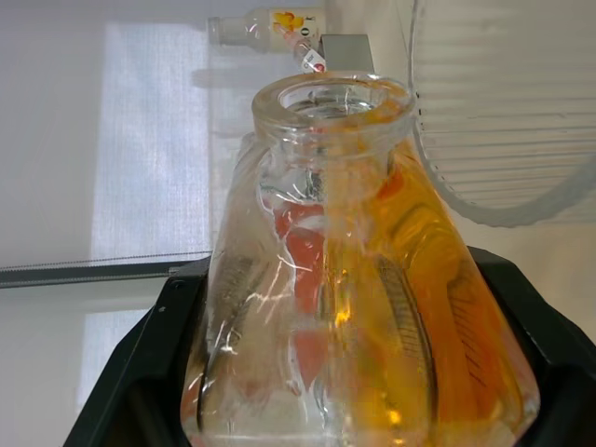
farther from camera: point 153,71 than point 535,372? yes
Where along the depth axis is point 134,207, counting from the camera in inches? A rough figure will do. about 28 inches
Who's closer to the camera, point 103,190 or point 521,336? point 521,336
